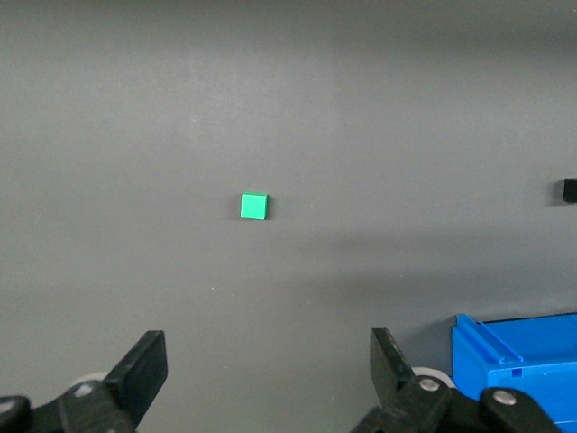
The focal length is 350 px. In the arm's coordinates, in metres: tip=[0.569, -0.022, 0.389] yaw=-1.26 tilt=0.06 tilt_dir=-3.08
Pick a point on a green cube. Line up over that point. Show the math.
Green cube: at (253, 202)
Where the gripper would land: (288, 222)
Gap right in the image ≈ -0.050 m
Gap up in the image ≈ 0.036 m
Image right, in the arm's axes = (cos(yaw), sin(yaw)) = (cos(-1.26), sin(-1.26)) = (0.306, -0.952)
Image up, in the arm's axes = (-sin(yaw), cos(yaw)) = (0.952, 0.306)
Move = gap right * image right + gap up * image up = -0.050 * (0.306, -0.952) + 0.036 * (0.952, 0.306) = (0.019, 0.059) m
Goal = tip + move = (0.569, -0.022) + (0.019, 0.059) = (0.588, 0.037) m
Distance to move = sqrt(0.019^2 + 0.059^2) = 0.062 m
Already lined up (within 0.02 m)? 0.062 >= 0.02, so no
